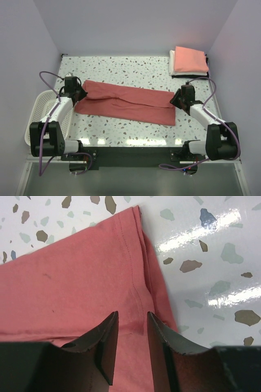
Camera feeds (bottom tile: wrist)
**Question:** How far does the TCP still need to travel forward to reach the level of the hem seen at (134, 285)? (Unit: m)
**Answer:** 0.043 m along the approach axis.

